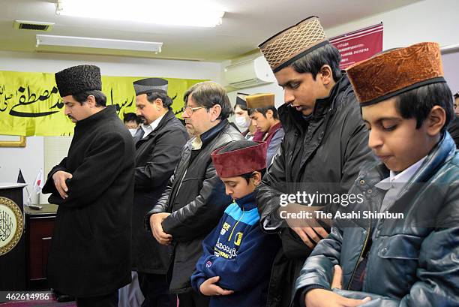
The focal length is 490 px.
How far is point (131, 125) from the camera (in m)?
6.54
